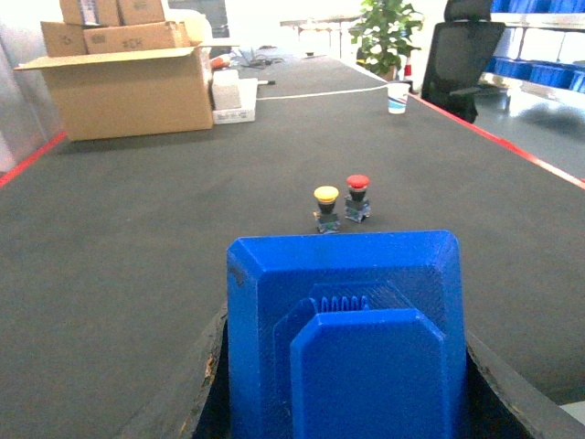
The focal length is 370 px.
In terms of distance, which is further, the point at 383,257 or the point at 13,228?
the point at 13,228

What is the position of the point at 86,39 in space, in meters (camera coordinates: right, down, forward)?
(-0.630, -0.555, 1.073)

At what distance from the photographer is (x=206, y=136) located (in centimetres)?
116.2

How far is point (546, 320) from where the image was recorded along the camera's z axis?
0.460 metres

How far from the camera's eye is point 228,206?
763mm

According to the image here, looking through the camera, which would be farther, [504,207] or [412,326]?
[504,207]

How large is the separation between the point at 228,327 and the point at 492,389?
5.0 centimetres

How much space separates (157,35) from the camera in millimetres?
1077

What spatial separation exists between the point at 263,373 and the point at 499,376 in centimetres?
4.4

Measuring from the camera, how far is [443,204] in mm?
722

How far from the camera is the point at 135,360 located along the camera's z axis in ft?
1.465

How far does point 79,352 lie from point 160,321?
0.100m

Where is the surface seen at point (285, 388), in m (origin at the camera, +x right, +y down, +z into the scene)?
(-0.003, 0.029, 0.066)

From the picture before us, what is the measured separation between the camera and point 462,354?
7.2 cm

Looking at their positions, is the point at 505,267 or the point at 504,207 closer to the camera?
the point at 505,267

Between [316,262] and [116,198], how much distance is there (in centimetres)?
87.1

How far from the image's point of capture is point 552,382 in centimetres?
40.9

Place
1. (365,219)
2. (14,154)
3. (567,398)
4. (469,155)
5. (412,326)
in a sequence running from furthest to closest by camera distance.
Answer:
(14,154)
(469,155)
(365,219)
(567,398)
(412,326)

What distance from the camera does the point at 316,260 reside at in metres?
0.069

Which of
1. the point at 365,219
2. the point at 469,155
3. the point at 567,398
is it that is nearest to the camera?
the point at 567,398

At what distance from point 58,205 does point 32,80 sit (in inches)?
26.18

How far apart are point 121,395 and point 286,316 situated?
0.429 m

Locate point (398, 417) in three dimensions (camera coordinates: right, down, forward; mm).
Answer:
(17, 33, 66)
